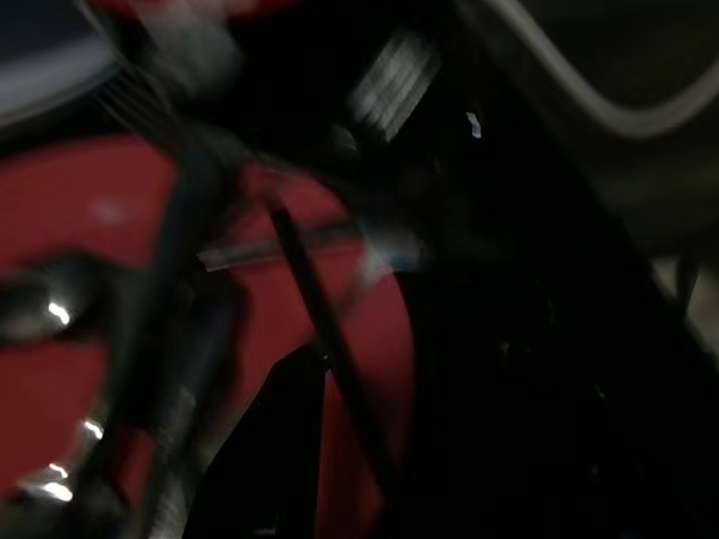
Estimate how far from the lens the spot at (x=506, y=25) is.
433 millimetres.
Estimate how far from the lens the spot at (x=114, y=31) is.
261 millimetres.
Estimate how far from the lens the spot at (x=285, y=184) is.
241 millimetres.
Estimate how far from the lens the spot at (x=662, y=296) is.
247 millimetres.
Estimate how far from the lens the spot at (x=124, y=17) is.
245 millimetres.
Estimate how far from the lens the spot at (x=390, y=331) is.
197 millimetres.
